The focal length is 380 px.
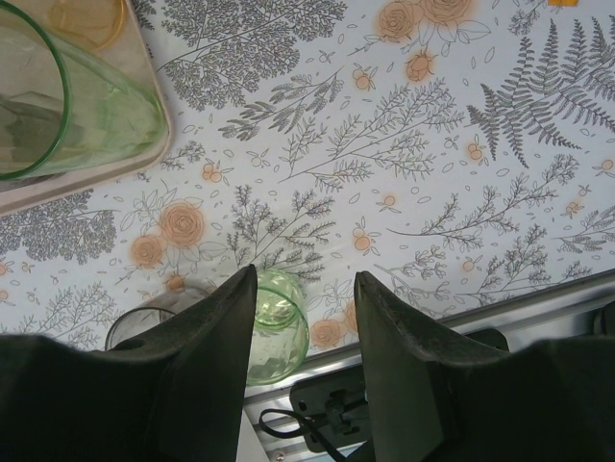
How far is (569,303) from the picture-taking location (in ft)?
1.07

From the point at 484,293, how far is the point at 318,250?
15.0 cm

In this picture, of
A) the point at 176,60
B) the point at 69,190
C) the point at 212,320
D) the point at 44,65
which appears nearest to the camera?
the point at 212,320

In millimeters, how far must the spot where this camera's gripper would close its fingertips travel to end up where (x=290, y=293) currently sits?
135

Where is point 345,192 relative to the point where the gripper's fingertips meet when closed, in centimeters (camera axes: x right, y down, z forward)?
(3.2, -5.0, 16.8)

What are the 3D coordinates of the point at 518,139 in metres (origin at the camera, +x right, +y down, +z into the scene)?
(0.169, -0.073, 0.304)

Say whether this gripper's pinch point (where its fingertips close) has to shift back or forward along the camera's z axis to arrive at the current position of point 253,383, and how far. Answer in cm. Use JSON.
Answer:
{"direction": "forward", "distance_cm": 11.9}

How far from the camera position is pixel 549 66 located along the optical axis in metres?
0.29

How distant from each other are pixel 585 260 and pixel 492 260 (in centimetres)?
7.9

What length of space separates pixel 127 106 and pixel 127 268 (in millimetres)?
156

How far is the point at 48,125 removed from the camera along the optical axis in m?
0.26

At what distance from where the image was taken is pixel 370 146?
31.0 cm

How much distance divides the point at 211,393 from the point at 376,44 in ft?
0.95

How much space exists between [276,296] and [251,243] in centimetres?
5.2

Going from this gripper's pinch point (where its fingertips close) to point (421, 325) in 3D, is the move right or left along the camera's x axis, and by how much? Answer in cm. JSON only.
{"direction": "right", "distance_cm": 2.8}

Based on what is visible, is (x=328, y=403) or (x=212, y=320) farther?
(x=328, y=403)

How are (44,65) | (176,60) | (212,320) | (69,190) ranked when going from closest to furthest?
(212,320)
(44,65)
(176,60)
(69,190)

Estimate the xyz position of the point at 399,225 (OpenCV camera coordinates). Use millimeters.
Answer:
(76, -3, 321)

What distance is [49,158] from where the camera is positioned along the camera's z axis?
0.18 m

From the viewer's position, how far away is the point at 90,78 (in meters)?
0.20

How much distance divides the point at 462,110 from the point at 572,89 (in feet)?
0.28

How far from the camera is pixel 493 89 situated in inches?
11.73

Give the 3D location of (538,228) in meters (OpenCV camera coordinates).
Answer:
(0.193, -0.001, 0.316)

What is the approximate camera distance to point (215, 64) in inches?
11.94

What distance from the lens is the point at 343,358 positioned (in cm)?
34.4

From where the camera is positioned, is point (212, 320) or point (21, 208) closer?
point (212, 320)

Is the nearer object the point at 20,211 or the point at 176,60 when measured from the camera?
the point at 176,60
